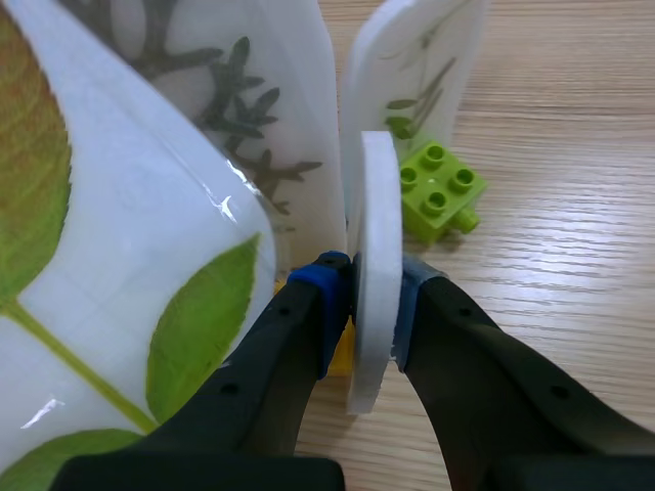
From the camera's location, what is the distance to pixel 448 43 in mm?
120

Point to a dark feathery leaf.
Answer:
(256,113)

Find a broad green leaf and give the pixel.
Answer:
(31, 217)

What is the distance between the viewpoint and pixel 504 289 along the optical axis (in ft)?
0.540

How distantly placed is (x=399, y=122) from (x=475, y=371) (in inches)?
3.33

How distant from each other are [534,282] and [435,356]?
2.89 inches

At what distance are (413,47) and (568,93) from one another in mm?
137

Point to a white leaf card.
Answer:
(374,266)

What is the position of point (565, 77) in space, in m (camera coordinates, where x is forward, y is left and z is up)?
(0.206, -0.121, 0.092)

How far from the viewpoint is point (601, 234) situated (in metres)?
0.170

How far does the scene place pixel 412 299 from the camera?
0.128 meters

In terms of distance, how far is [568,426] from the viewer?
71 millimetres

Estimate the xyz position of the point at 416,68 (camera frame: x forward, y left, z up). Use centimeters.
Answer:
(11.8, -2.5, 5.5)

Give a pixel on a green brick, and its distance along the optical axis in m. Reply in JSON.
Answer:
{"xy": [442, 189], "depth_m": 0.158}

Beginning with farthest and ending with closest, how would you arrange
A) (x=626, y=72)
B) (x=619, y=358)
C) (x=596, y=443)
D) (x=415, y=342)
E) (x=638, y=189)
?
1. (x=626, y=72)
2. (x=638, y=189)
3. (x=619, y=358)
4. (x=415, y=342)
5. (x=596, y=443)

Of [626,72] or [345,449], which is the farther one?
[626,72]

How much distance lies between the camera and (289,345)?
0.325 feet

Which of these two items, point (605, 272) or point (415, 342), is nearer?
point (415, 342)

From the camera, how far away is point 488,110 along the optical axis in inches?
7.98

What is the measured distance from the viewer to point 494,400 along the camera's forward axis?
0.090 metres

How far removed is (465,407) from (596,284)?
0.321ft
